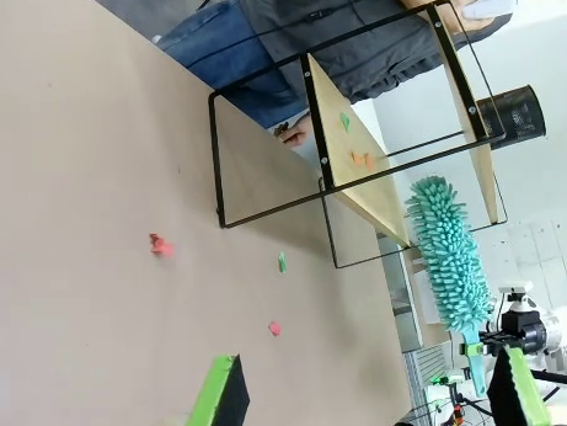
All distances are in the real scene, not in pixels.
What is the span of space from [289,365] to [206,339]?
18.9 centimetres

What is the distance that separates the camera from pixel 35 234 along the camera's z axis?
1.041 feet

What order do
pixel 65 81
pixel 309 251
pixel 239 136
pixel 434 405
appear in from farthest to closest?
pixel 434 405
pixel 309 251
pixel 239 136
pixel 65 81

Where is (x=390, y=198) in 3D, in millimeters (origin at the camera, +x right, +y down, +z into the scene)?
(188, -26, 772)

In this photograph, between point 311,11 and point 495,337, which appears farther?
point 311,11

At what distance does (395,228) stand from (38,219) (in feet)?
1.85

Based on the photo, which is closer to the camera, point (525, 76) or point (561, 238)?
point (525, 76)

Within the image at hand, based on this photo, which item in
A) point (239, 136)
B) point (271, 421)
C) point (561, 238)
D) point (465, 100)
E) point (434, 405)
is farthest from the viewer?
point (561, 238)

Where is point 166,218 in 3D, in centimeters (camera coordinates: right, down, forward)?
(-12.8, 0.5, 47.8)

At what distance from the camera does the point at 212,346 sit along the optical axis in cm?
47.6

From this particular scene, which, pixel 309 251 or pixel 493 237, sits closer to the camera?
pixel 309 251

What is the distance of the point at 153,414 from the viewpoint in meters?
0.36

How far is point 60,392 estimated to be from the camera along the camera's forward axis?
289 mm

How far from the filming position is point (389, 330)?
1.14 m

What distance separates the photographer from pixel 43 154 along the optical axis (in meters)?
0.35

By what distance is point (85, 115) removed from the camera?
40.5 centimetres

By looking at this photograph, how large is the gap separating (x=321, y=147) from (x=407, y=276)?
1631mm

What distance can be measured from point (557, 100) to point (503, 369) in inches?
129.02

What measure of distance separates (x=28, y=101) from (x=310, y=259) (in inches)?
22.20

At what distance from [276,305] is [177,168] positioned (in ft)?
0.81

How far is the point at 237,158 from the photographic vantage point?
66.8 centimetres

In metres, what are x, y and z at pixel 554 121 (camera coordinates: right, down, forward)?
(2.076, -0.744, 2.966)

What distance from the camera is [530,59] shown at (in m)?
2.29
